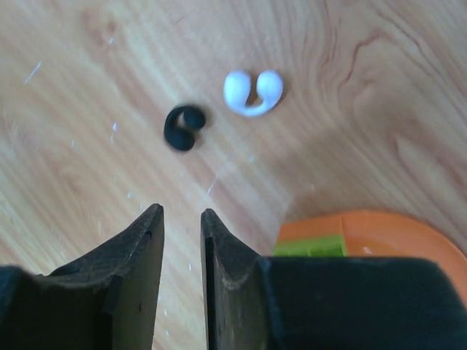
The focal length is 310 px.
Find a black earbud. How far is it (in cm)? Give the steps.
Location: (178, 136)
Opposite edges: (171, 147), (193, 106)
Size in the image = √((193 - 171)² + (147 - 106)²) = 47 px
True size ≈ 2.6 cm
Distance from the camera = focal length · true size / size in the image = 310 · 2.6 / 47 = 17.1 cm
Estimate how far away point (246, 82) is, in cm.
15.0
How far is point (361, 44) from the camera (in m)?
0.134
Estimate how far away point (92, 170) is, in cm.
22.1
